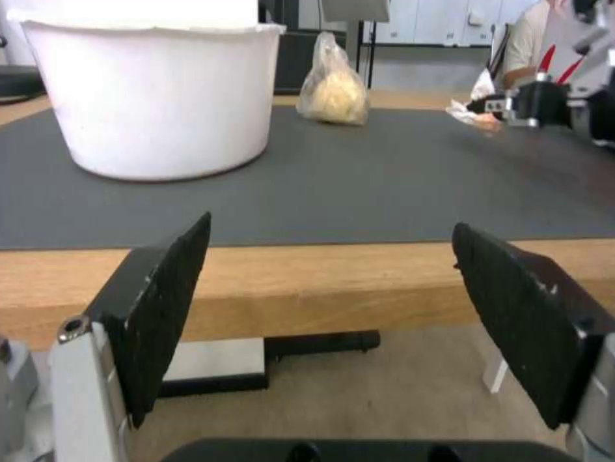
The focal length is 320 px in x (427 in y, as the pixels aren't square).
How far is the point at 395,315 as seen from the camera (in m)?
0.176

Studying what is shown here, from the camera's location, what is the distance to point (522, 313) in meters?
0.084

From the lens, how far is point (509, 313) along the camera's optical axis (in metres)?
0.089

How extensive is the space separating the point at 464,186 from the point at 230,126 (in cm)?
20.7

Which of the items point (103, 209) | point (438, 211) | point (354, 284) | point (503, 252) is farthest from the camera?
point (438, 211)

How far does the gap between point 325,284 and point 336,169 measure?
0.479 feet

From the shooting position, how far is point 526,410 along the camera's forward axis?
3.509 feet

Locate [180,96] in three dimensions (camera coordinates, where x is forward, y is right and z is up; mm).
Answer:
(223, -90, 71)

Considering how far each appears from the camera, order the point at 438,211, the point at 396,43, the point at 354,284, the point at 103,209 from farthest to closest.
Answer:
the point at 396,43 > the point at 438,211 > the point at 103,209 > the point at 354,284

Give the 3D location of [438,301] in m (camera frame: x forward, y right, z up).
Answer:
(0.176, 0.073, -0.029)

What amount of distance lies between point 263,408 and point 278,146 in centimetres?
84.5

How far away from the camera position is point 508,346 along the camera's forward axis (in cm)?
9.0

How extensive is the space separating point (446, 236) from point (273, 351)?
1025mm

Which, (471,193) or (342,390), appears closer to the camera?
(471,193)

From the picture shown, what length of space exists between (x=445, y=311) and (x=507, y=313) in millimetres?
94

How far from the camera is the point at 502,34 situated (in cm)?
213.6

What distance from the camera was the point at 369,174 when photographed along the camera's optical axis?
0.294 metres

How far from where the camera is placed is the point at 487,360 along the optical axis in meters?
1.223

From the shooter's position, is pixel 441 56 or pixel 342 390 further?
pixel 441 56

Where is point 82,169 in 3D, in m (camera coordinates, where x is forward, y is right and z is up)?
(0.263, -0.189, 0.039)

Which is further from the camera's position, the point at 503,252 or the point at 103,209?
the point at 103,209

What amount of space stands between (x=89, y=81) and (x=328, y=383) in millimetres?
1031

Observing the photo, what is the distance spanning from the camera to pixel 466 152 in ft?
1.201
